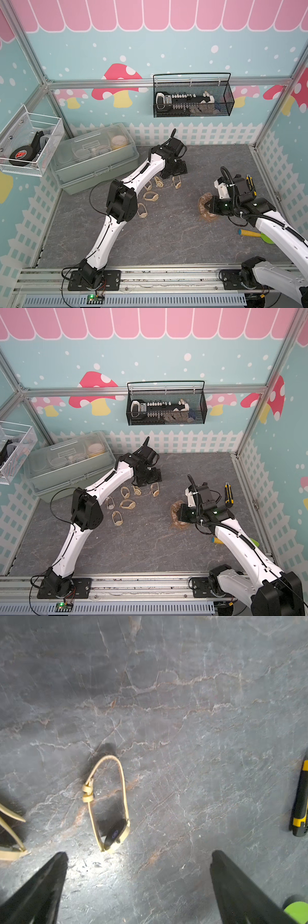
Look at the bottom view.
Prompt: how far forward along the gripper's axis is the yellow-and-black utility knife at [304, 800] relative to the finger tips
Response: About 20.8 cm.

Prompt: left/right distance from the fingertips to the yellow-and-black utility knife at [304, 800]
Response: Right: 32.6 cm.

